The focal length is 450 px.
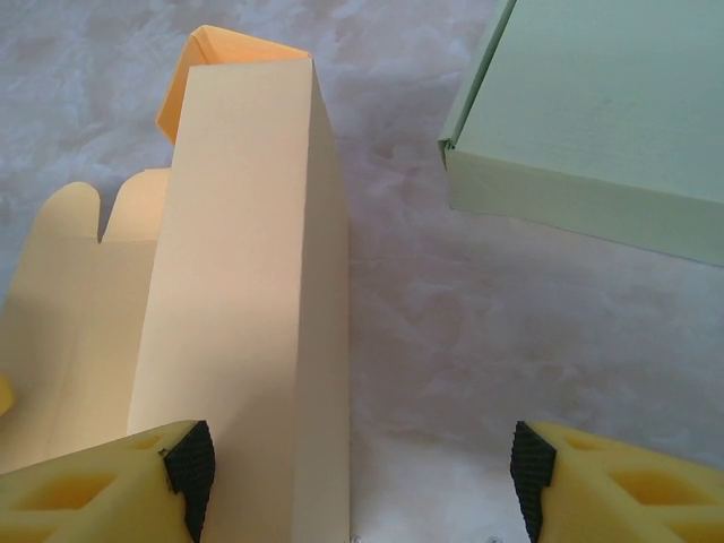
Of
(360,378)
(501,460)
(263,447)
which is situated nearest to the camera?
(263,447)

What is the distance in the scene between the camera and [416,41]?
0.26m

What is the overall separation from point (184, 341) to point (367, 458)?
107 mm

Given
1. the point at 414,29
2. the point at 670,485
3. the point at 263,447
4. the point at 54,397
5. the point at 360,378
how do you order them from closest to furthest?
the point at 670,485, the point at 263,447, the point at 360,378, the point at 54,397, the point at 414,29

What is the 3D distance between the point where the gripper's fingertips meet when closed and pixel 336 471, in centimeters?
6.4

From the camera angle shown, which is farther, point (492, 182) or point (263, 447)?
point (492, 182)

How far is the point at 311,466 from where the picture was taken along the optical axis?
114mm

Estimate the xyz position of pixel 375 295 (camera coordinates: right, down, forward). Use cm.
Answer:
(0.6, 0.9, 21.0)

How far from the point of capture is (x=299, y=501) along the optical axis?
99 millimetres

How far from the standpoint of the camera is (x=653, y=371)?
0.551ft

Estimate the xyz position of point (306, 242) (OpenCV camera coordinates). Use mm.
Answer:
(-15, -9, 119)

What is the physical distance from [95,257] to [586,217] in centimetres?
25.6

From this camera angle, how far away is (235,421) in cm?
10.0

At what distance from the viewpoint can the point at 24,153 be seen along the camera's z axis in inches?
12.79

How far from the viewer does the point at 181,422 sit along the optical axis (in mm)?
89

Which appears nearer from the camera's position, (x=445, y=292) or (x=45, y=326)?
(x=445, y=292)

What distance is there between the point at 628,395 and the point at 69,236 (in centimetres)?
29.9

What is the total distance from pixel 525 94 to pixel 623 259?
80mm

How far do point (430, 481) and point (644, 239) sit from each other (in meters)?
0.13

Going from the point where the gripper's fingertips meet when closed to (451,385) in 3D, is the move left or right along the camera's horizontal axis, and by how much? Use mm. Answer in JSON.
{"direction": "right", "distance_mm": 37}

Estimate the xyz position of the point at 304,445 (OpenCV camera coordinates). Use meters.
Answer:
(-0.014, 0.041, 0.107)

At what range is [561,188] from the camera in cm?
17.3

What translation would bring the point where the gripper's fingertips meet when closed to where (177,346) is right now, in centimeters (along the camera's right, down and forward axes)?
(-4.5, -1.8, 1.4)

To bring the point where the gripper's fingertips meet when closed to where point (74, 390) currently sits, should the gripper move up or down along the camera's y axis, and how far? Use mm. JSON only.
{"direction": "down", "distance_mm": 22}

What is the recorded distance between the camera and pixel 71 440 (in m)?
0.21

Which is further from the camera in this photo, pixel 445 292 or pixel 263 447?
pixel 445 292

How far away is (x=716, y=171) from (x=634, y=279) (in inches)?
1.97
